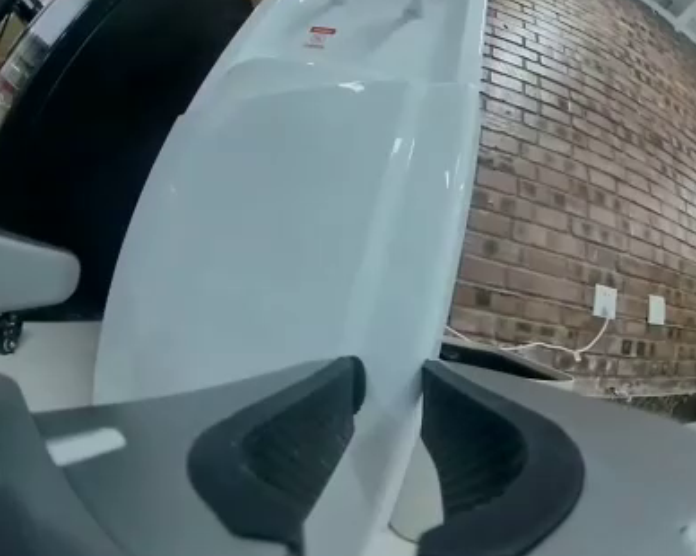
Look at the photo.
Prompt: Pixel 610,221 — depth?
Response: around 567 mm

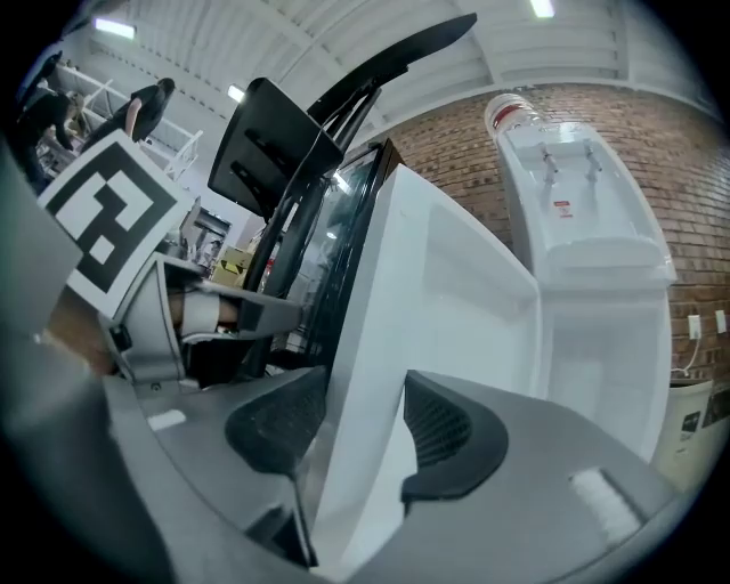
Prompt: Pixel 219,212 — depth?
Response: around 3680 mm

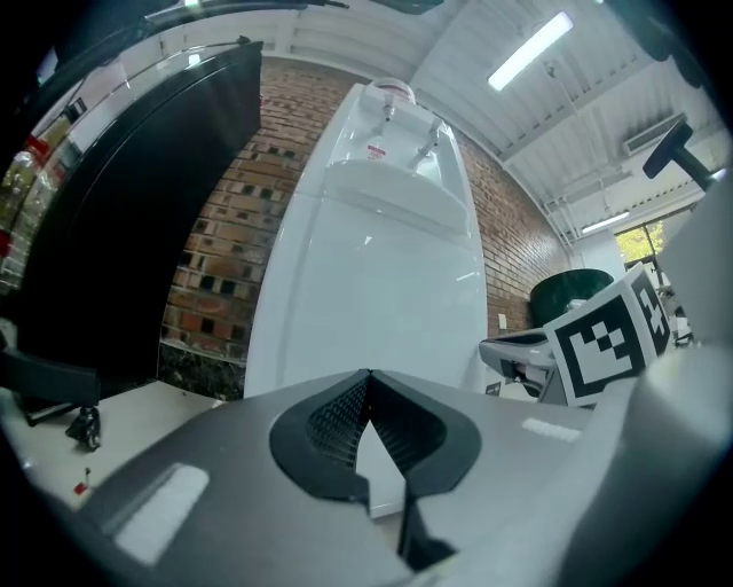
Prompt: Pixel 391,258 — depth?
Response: around 188 mm

